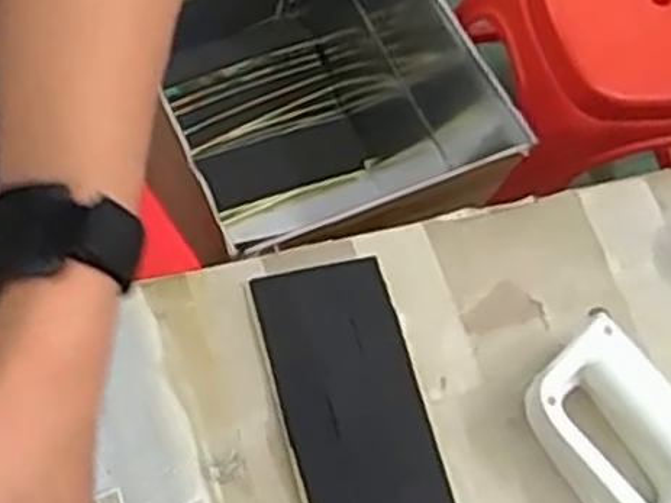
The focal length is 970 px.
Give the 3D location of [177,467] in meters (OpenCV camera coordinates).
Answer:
(-0.105, 0.142, 0.628)

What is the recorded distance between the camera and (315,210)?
59.51 inches

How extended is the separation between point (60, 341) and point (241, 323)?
0.372 metres

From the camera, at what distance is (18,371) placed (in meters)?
0.306

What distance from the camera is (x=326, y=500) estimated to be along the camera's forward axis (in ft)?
2.118

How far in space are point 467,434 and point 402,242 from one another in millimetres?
146

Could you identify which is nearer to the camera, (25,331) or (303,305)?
(25,331)

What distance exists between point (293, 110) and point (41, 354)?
128.9 centimetres

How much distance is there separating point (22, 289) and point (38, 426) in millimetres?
51

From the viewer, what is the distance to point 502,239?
76.2 cm

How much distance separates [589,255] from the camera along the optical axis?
773 millimetres

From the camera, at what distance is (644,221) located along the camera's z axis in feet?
2.608

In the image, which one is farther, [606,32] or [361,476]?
[606,32]

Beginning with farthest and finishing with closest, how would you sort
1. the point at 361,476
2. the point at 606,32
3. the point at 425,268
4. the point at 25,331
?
the point at 606,32, the point at 425,268, the point at 361,476, the point at 25,331

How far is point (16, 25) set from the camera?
0.342 meters

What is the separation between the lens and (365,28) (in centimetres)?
150.4

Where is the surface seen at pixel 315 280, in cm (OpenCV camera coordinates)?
(-1.8, 2.2, 70.9)

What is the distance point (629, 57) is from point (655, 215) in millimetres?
526

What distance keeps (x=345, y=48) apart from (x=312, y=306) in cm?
89.3

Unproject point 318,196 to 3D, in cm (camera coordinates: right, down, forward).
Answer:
(-3.5, -8.3, 151.6)

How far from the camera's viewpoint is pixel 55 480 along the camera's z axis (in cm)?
30.4

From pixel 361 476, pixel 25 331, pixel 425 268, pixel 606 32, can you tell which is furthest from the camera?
pixel 606 32
